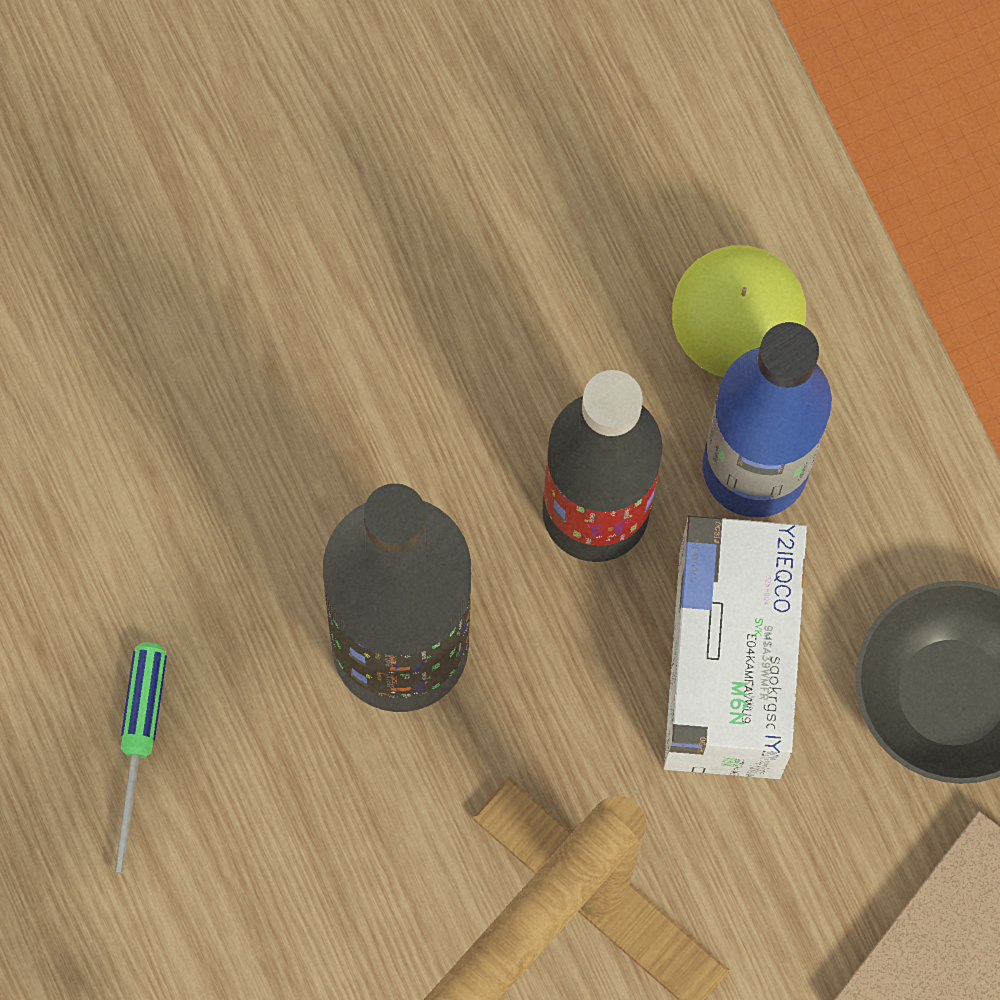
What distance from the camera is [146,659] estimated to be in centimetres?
226.7

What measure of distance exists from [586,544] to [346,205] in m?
0.250

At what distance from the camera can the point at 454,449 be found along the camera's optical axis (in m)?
2.317

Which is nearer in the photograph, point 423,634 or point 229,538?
point 423,634

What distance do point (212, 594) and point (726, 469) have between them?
29.6cm

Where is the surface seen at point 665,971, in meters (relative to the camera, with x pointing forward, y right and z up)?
(2.234, 0.089, -0.255)

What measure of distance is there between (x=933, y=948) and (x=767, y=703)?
16.4 centimetres

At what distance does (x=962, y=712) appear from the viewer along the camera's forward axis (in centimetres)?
228.0

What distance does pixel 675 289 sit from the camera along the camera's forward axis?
2.342 meters

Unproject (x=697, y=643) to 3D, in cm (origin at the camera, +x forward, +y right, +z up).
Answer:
(220.9, 10.6, -7.7)

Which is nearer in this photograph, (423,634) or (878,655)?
(423,634)

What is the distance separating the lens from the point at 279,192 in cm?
235.2

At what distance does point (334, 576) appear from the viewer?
6.870ft

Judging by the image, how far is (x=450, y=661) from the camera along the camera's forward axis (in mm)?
2206

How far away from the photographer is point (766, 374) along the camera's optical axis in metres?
2.100

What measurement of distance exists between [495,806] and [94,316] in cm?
36.1

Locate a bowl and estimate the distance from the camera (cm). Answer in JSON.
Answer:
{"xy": [936, 681], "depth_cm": 228.4}
